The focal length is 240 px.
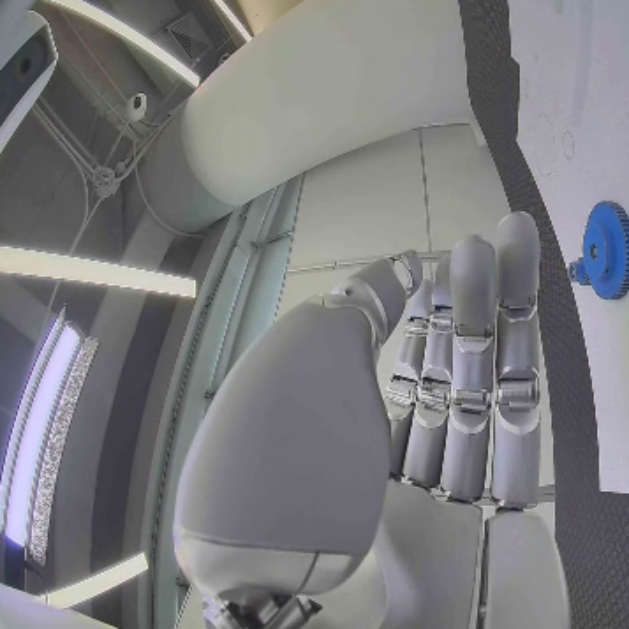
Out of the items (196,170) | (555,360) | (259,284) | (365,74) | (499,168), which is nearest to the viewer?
(555,360)

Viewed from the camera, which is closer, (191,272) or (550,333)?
(550,333)

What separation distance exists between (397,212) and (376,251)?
0.224 meters

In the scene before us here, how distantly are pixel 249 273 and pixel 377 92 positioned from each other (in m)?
1.519

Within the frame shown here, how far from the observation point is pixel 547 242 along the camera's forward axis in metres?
0.196

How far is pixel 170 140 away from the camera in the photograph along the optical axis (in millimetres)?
1265

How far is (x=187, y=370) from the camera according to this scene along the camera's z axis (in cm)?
158.0

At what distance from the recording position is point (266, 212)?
2352 millimetres

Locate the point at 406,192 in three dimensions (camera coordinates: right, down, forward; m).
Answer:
(0.490, -0.553, 1.213)

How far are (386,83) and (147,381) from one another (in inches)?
80.70

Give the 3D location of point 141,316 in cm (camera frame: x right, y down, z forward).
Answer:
(-124.7, -1.4, 151.9)

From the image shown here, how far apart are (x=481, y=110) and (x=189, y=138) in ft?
4.993

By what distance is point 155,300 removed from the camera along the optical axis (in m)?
1.621

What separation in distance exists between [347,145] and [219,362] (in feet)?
4.963

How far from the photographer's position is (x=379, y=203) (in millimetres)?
1272

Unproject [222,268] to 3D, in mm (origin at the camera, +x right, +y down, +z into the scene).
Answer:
(-739, -298, 1878)

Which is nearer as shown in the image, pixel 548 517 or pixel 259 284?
pixel 548 517

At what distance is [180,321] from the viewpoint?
159.0cm

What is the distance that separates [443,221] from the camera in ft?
3.432

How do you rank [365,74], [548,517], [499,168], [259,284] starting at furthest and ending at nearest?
[259,284] → [365,74] → [548,517] → [499,168]

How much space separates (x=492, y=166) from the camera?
3.268 ft

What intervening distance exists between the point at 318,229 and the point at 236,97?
2.521 feet

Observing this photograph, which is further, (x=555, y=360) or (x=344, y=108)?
(x=344, y=108)
